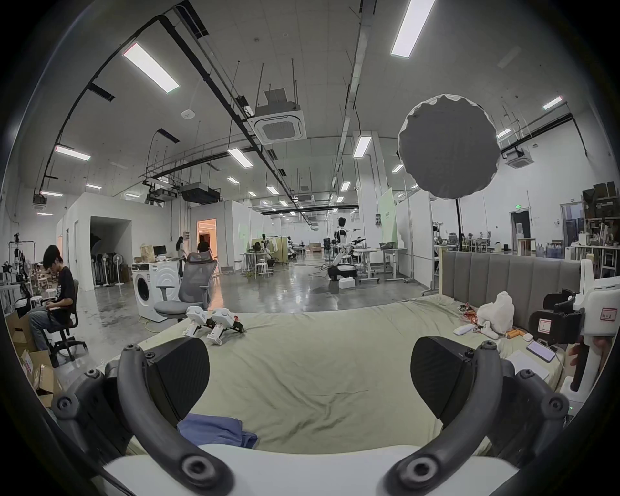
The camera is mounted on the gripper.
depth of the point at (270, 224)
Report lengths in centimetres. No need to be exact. 777
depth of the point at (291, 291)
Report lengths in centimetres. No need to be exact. 382
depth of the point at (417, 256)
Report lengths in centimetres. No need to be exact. 316
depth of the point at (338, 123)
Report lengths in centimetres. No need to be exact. 527
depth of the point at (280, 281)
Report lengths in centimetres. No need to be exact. 486
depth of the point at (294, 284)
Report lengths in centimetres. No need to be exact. 447
